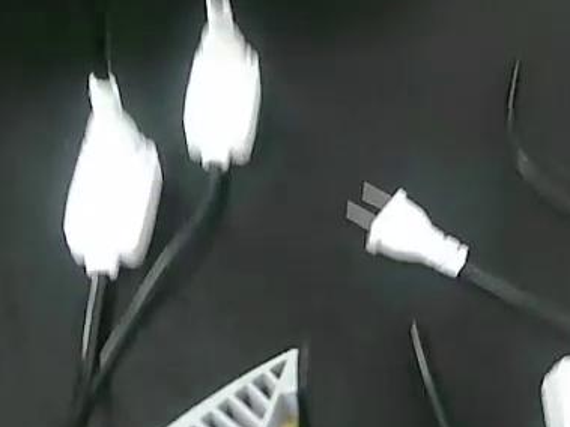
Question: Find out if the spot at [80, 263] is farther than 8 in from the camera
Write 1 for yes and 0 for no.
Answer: 1

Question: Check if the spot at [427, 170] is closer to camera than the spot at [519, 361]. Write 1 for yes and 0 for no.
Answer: 0

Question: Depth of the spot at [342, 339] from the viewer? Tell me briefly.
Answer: Roughly 10.0 in from the viewpoint.

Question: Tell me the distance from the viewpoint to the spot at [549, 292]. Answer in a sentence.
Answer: I'd say 10.3 in.

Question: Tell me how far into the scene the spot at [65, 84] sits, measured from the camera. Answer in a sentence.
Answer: I'd estimate 12.7 in.

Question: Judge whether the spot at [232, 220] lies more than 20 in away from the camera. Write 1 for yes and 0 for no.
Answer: 0

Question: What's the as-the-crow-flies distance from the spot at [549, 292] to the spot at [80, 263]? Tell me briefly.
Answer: Somewhere around 7.2 in.

